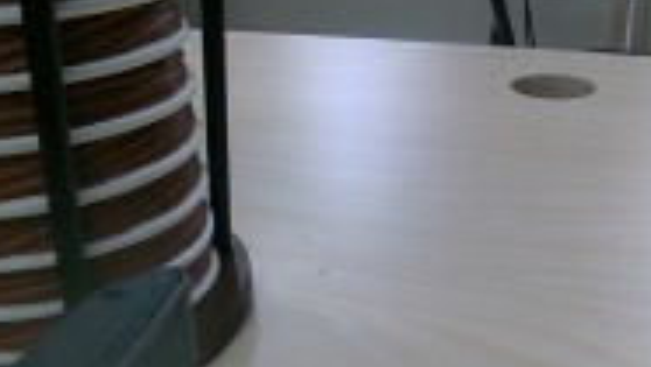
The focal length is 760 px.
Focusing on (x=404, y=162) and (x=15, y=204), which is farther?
(x=404, y=162)

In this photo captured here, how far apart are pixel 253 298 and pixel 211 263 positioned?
0.027m

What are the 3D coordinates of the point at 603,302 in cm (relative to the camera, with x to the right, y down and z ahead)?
(9.0, 3.8, 23.5)

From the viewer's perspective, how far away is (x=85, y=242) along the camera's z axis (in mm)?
195

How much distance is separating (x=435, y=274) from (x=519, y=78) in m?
0.236

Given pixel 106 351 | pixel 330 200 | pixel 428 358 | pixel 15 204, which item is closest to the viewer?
pixel 106 351

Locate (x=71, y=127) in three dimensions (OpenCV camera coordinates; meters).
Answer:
(-0.057, -0.012, 0.185)

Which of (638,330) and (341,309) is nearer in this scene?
(638,330)

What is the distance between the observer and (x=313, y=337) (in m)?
0.231

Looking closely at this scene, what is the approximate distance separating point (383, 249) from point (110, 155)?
0.380 feet

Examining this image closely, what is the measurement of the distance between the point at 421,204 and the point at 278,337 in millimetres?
103

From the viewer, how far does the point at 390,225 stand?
0.295m

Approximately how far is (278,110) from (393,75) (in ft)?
0.288

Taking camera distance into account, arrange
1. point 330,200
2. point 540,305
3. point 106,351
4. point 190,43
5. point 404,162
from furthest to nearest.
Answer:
point 190,43, point 404,162, point 330,200, point 540,305, point 106,351

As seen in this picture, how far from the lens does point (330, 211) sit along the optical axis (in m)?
0.310

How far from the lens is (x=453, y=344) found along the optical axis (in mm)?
221

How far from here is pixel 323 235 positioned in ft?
0.955

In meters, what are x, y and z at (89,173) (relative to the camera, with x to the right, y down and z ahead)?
(-0.056, -0.002, 0.191)

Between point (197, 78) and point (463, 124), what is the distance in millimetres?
184

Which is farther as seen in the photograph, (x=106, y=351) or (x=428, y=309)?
(x=428, y=309)

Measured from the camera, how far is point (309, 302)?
0.249 metres

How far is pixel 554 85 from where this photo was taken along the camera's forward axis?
0.447 metres

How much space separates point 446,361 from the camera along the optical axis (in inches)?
8.43
